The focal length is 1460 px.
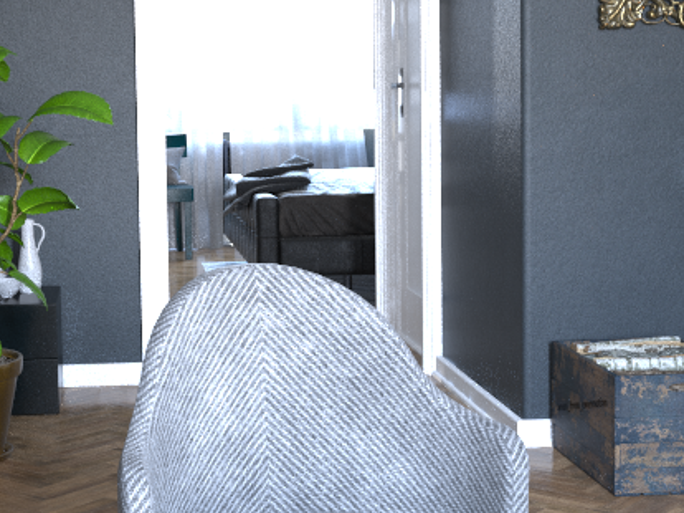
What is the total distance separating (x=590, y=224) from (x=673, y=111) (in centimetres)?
42

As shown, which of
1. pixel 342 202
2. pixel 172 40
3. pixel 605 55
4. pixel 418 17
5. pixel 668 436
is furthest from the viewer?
pixel 172 40

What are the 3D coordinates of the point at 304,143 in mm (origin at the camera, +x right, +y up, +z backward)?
(-258, 779, -10076)

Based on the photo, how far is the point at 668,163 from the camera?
456cm

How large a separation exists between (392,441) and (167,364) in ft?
1.34

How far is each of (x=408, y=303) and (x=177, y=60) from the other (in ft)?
13.4

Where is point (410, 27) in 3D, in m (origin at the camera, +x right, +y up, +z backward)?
(0.28, 0.96, -6.17)

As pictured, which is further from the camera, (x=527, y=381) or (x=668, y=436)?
(x=527, y=381)

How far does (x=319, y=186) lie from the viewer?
764 centimetres

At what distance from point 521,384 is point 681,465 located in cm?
68

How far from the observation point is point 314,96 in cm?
1002

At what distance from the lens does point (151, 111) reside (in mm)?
5380

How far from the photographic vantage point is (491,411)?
4.86 m

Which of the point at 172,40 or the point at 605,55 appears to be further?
the point at 172,40

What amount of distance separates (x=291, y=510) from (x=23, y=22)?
331cm

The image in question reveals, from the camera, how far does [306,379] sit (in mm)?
2444

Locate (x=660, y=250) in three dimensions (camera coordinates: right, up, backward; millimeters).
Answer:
(960, 21, -4589)

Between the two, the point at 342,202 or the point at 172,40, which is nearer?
the point at 342,202

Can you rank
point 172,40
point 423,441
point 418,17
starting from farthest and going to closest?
1. point 172,40
2. point 418,17
3. point 423,441

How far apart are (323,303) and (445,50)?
3129mm

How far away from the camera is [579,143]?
4.51m

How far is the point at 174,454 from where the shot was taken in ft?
7.50

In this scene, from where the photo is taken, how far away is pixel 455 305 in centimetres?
542
